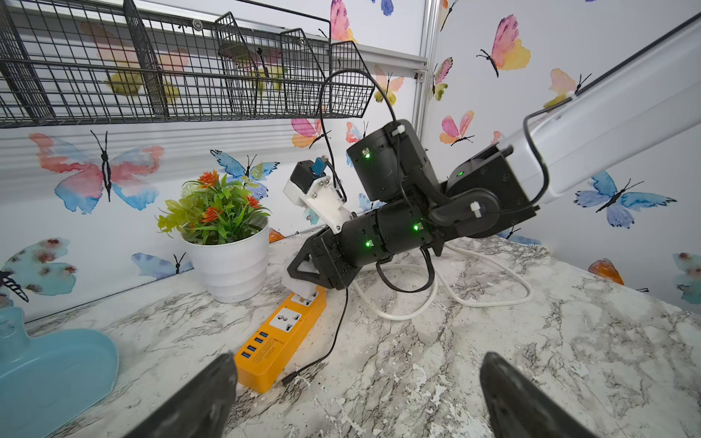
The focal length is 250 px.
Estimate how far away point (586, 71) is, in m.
0.500
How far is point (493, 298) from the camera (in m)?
0.448
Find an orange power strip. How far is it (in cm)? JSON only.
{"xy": [261, 359], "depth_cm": 29.1}
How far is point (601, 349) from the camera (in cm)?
36.4
